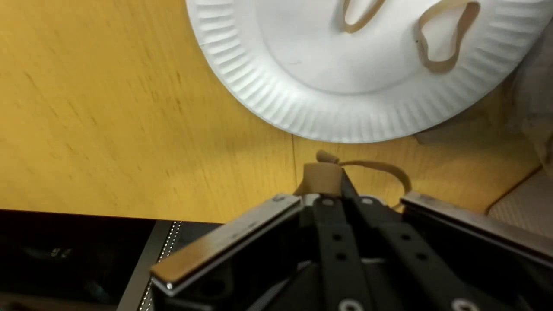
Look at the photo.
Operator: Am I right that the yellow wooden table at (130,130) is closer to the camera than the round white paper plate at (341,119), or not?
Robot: no
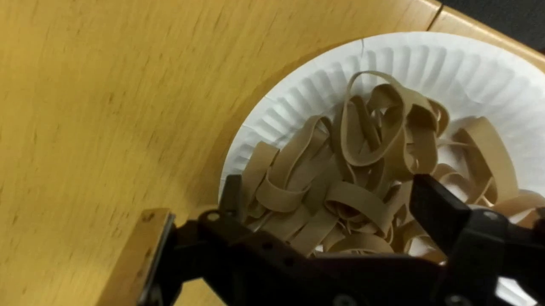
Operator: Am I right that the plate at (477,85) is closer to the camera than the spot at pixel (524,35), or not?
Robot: yes
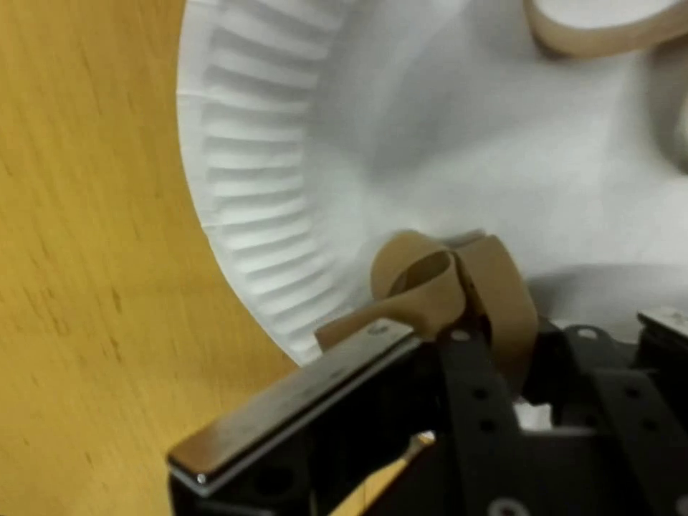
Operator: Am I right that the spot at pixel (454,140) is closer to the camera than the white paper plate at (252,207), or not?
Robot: yes
